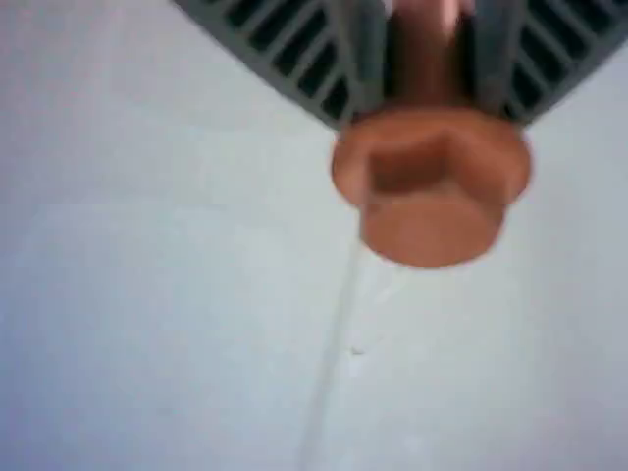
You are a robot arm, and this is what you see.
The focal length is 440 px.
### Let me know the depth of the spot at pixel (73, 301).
approximately 0.202m

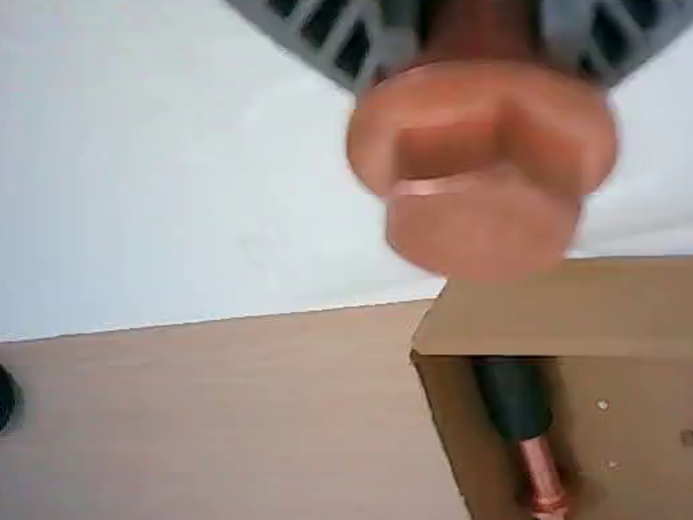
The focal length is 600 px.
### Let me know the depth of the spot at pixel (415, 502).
approximately 0.313m

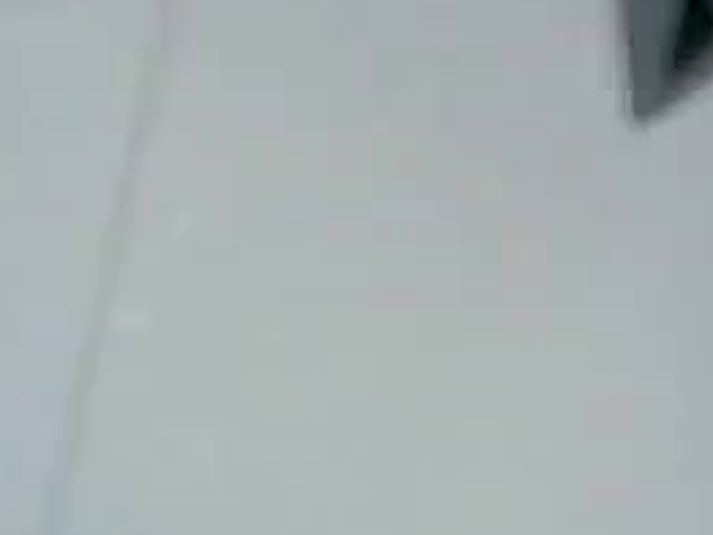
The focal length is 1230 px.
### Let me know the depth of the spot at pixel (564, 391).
approximately 0.317m

